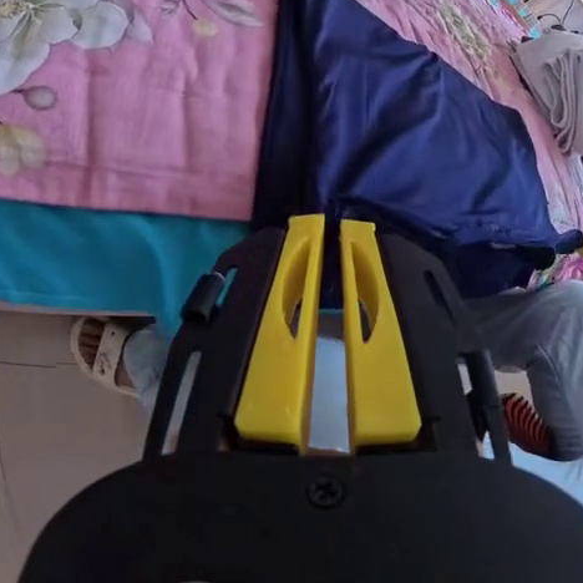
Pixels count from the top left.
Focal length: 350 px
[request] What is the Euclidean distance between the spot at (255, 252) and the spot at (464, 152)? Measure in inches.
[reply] Best guess: 14.4 in.
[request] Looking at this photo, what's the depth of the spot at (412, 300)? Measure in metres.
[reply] It's 0.086 m away.
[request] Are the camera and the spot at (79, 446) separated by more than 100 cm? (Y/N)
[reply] N
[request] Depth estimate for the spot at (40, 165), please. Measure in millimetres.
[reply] Approximately 166 mm.
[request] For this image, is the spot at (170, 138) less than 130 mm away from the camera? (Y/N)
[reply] N
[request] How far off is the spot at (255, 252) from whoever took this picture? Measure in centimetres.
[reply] Around 10.3 cm.
